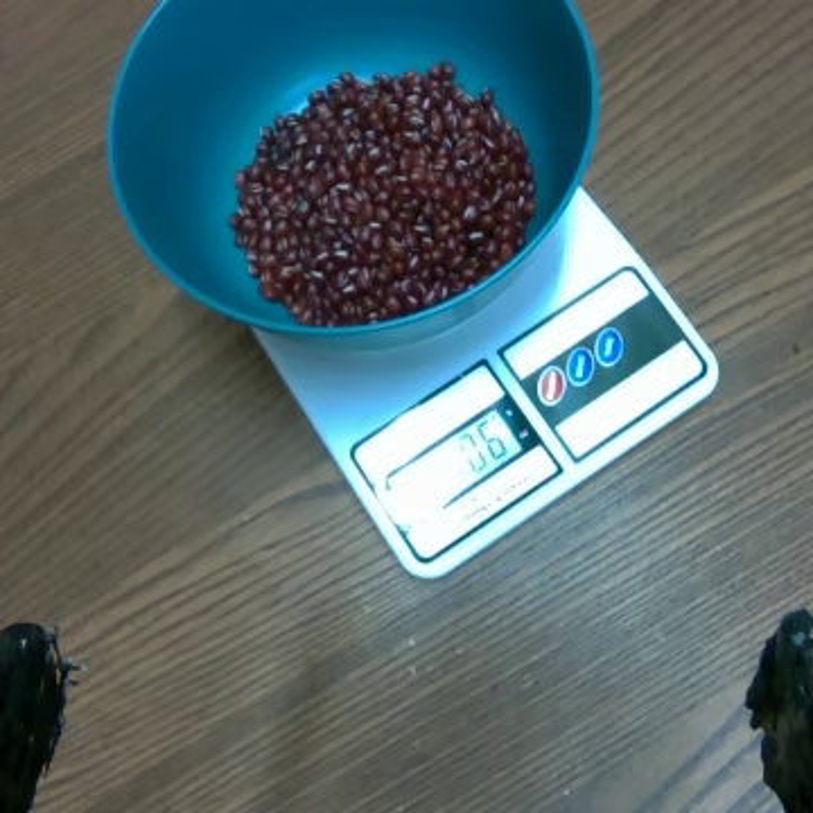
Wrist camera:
For the jaws to point directly at the bowl at pixel 231,59, the camera frame direction is up.
In the pointing direction, the distance still to close between the jaws and the scale at pixel 468,418 is 196 millimetres.
Compared with the jaws, the scale at pixel 468,418 is off to the right.
Taken left-right from the claw, the bowl at pixel 231,59 is located 76 millimetres left.
